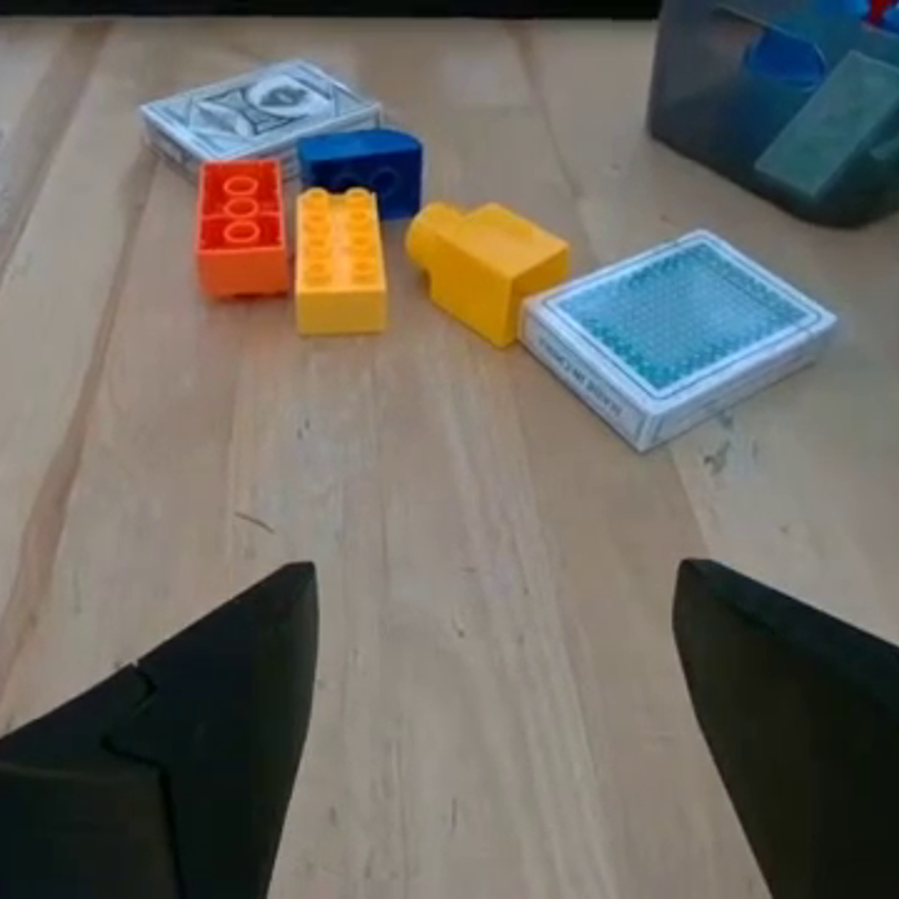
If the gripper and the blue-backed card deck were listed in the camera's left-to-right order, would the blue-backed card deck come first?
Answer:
no
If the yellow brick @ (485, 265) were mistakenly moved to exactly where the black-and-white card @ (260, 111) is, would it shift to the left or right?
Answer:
left
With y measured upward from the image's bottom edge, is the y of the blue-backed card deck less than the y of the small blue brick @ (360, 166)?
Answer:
yes
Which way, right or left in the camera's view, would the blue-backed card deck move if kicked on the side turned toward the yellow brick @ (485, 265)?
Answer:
right
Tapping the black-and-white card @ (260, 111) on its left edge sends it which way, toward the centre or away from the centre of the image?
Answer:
toward the centre
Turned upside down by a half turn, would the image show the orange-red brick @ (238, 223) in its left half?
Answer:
no
